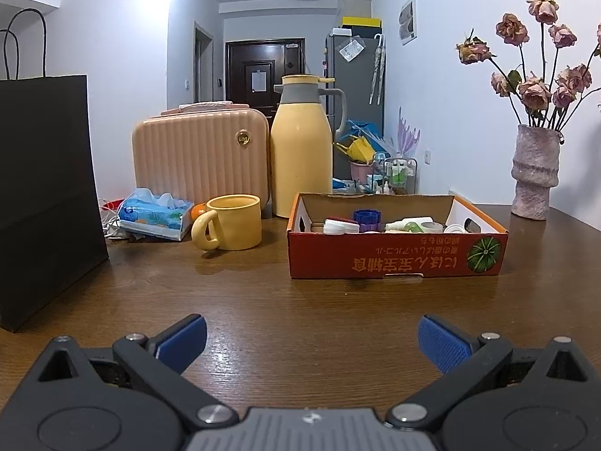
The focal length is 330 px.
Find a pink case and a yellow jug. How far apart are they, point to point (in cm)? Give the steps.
Pink case: pixel (201, 155), depth: about 65.5 cm
Yellow jug: pixel (301, 155), depth: about 67.9 cm
Offset in the image plane: about 21.0 cm
Depth offset = 67.9 - 65.5 = 2.4 cm
Total distance = sqrt(offset in the image plane^2 + depth offset^2) = sqrt(21.0^2 + 2.4^2) = 21.1 cm
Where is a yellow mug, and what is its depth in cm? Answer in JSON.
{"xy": [229, 223], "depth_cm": 53.8}
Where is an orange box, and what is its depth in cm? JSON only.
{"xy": [396, 259], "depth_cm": 44.7}
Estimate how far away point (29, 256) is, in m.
0.33
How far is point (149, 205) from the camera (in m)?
0.58
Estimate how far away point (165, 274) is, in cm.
46.8
